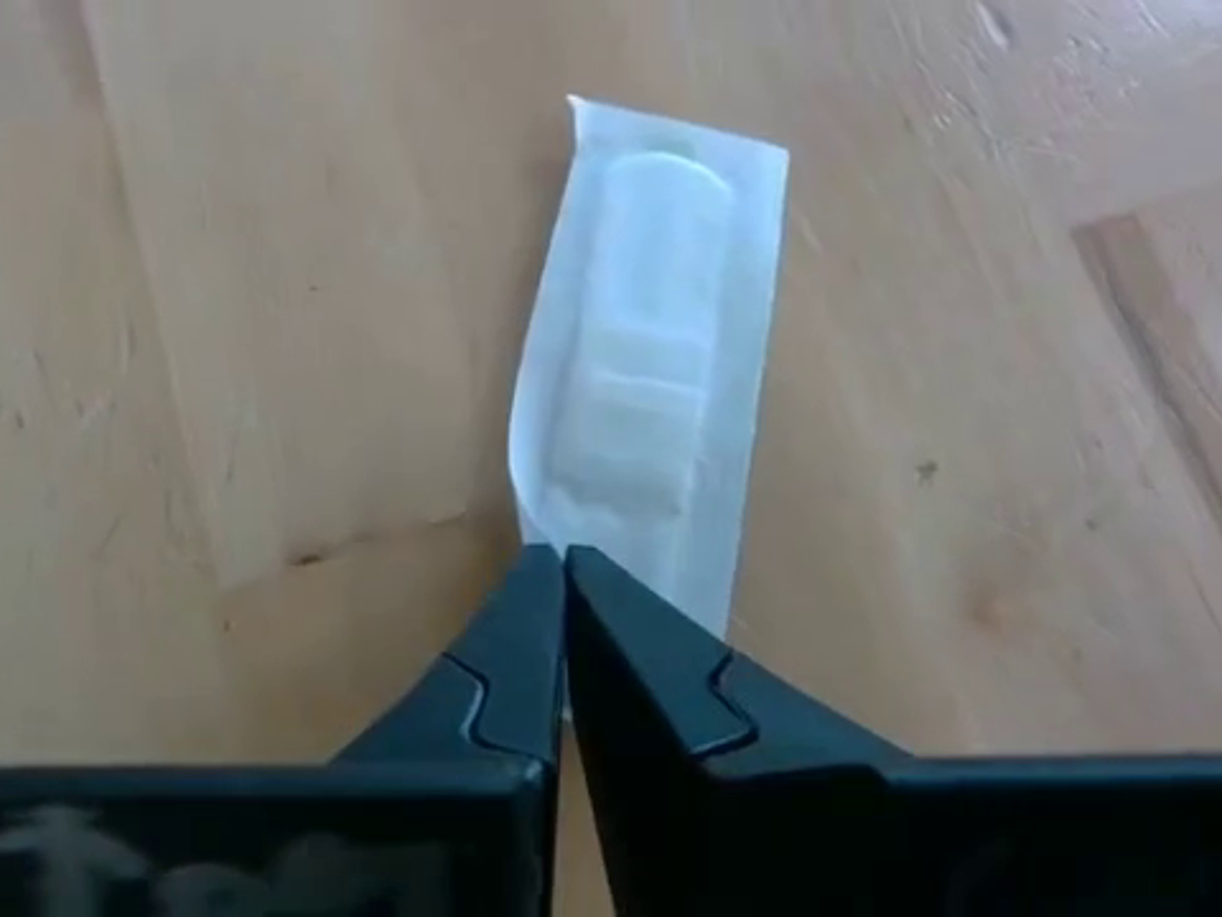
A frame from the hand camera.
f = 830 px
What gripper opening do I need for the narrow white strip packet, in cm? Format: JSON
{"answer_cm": 2.7}
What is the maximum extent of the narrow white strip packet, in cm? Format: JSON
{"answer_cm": 5.3}
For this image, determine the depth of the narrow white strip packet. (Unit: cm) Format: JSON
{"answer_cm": 9.6}
